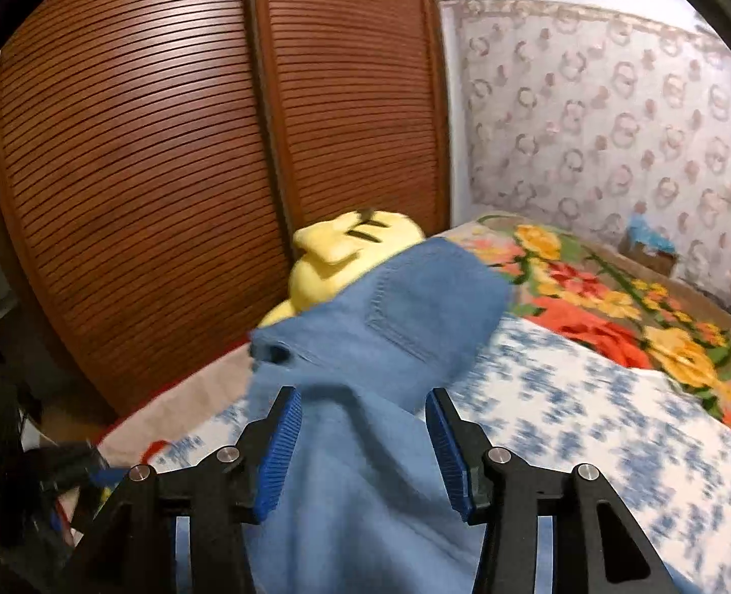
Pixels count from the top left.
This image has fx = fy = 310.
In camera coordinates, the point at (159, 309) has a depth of 634 mm.
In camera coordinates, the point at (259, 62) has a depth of 557 mm.
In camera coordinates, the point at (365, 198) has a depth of 927 mm.
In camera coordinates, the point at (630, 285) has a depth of 814 mm.
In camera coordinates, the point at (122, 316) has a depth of 566 mm.
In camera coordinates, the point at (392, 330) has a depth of 312 mm.
